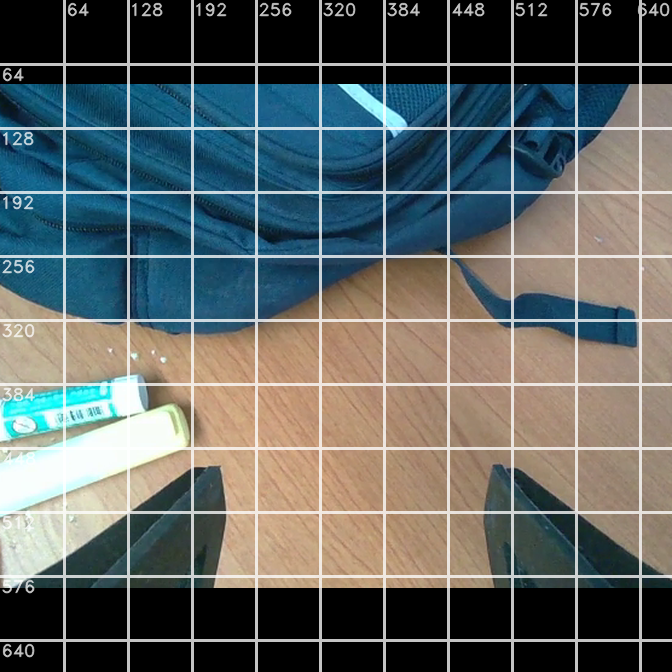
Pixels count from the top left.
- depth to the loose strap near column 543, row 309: 0.284 m.
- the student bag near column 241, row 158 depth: 0.201 m.
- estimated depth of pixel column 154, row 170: 0.206 m.
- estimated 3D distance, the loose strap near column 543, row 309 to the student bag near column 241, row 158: 0.196 m.
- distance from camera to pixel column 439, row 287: 0.288 m.
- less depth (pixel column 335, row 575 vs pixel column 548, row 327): Pixel column 335, row 575.
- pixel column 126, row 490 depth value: 0.233 m.
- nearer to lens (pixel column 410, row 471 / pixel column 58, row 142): Pixel column 58, row 142.
